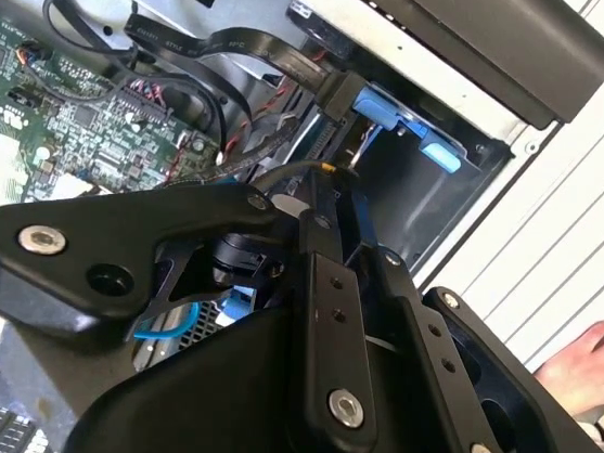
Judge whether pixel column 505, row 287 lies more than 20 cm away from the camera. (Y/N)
Y
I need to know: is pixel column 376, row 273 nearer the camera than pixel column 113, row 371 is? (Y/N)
N
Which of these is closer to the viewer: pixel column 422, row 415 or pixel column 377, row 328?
Pixel column 422, row 415
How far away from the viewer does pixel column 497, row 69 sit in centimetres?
13.9 cm
